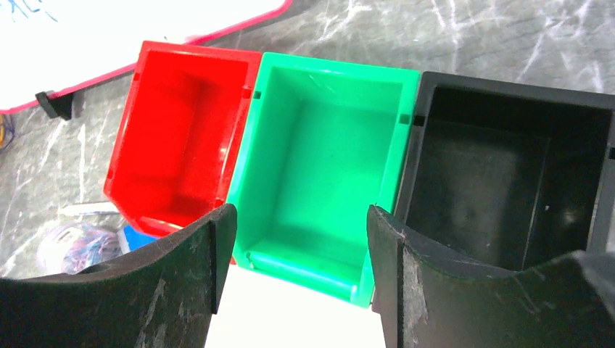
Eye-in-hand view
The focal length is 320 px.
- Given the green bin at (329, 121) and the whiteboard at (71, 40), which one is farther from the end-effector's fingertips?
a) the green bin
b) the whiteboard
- b
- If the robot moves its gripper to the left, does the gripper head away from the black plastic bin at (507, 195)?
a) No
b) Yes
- b
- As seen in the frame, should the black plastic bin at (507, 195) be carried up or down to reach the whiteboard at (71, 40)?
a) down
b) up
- b
